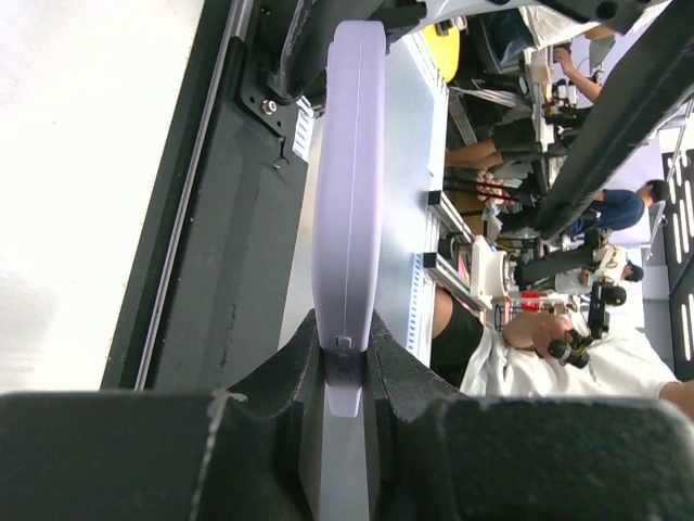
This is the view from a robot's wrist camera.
What is the depth value of the point at (640, 106)?

Roughly 9.8 centimeters.

The point at (79, 310) or the point at (201, 219), farther from camera?

The point at (201, 219).

Work out how far the point at (137, 286) is from the camera's viewpoint.

Roughly 29.6 centimeters.

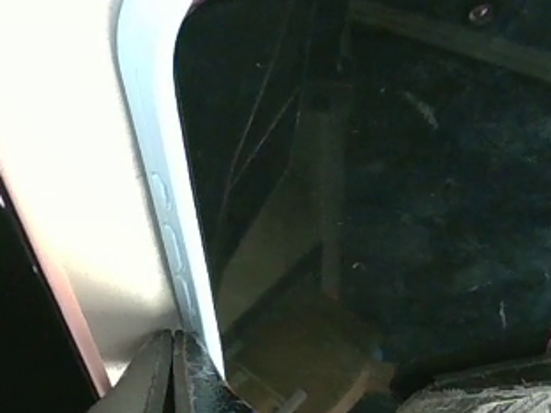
What is the depth value of the point at (246, 205)?

Roughly 11.5 centimeters.

Work out how far the point at (75, 59) is from the camera's viewpoint.

Roughly 9.2 centimeters.

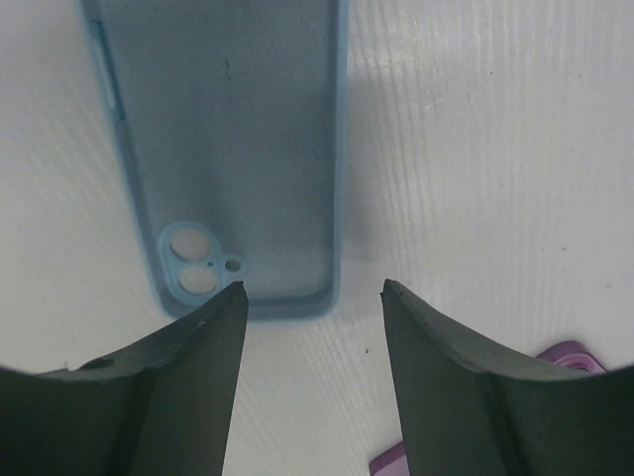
What is the depth value of the point at (353, 415)?

Roughly 21.7 centimeters.

Work out how far the point at (612, 71) is from the camera's viewpoint.

Roughly 13.2 centimeters.

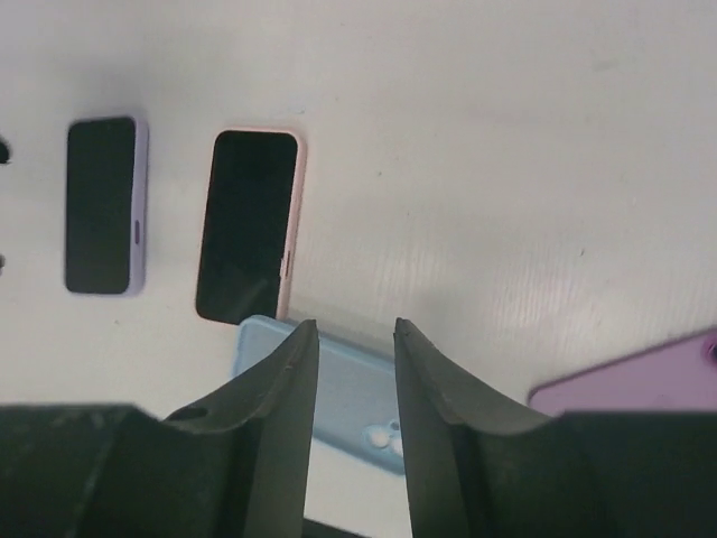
What is the depth value of the point at (192, 150)?

Roughly 35.0 centimeters.

Work out how far the point at (429, 266) is from the camera's viewpoint.

Roughly 30.4 centimeters.

